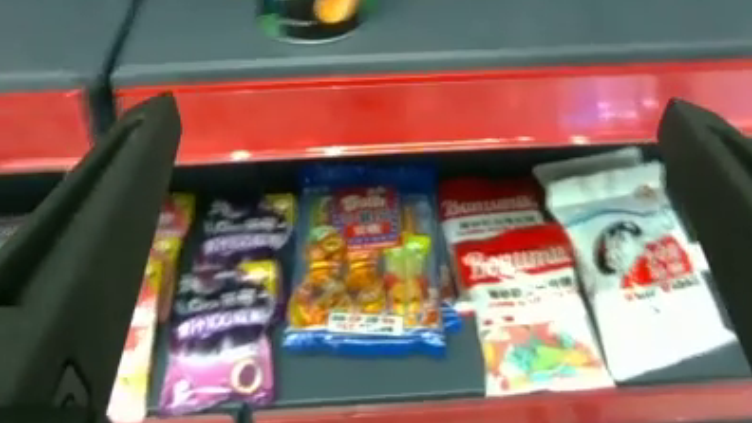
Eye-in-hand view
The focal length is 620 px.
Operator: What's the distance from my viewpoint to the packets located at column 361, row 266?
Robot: Approx. 67cm
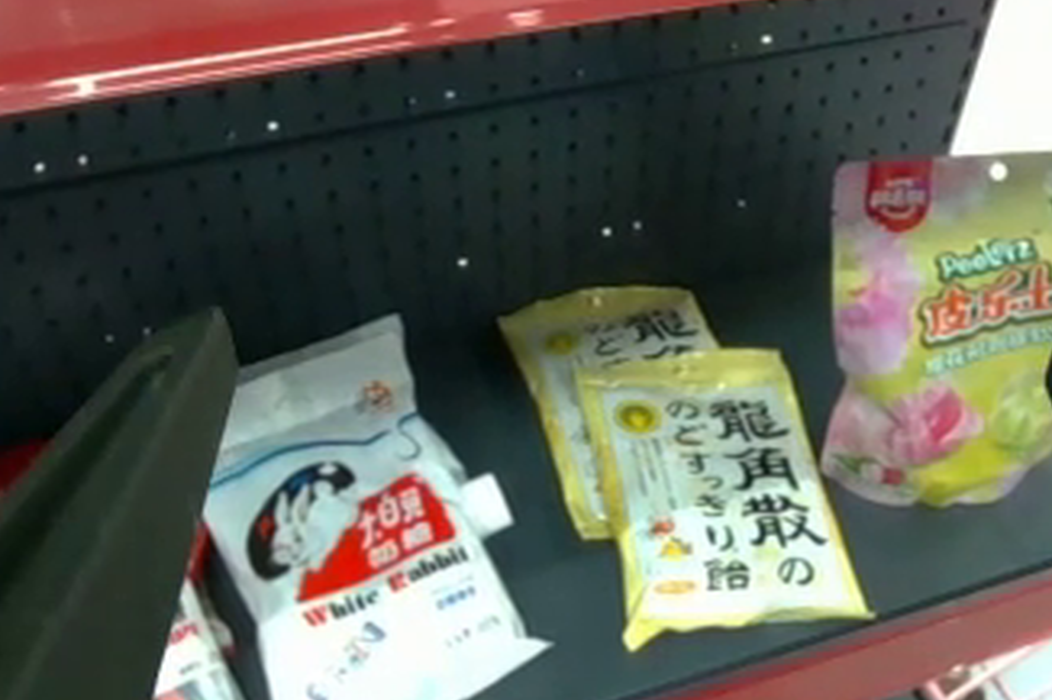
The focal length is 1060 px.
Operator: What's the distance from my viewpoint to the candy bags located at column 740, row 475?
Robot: Approx. 60cm
